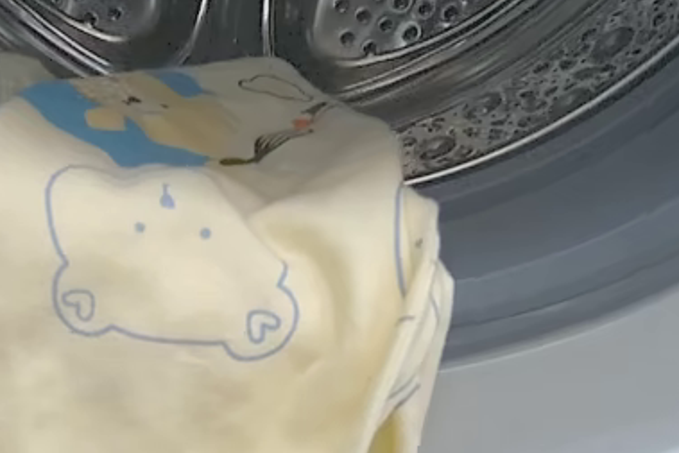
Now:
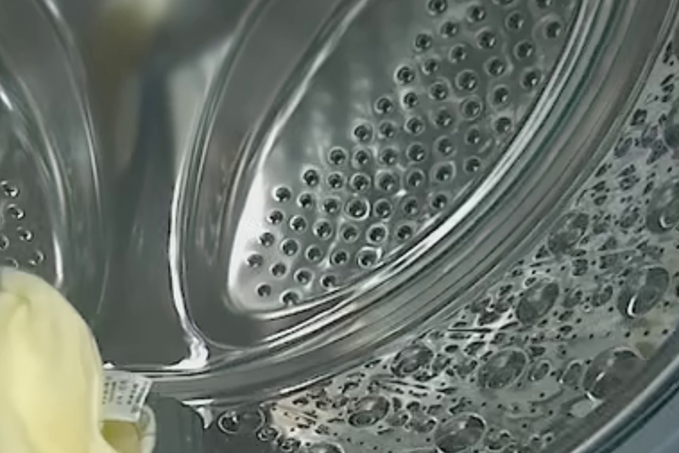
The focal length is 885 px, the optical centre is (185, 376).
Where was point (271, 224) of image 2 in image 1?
out of view
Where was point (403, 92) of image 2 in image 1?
out of view
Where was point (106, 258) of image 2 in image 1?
out of view
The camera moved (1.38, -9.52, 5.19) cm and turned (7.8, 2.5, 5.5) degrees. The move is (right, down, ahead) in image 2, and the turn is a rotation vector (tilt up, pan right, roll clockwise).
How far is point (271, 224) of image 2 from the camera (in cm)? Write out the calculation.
Match in image 1: out of view, so can't triangulate
Depth ≈ 51.8 cm
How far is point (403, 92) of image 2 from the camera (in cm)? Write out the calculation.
Match in image 1: out of view, so can't triangulate
Depth ≈ 48.6 cm
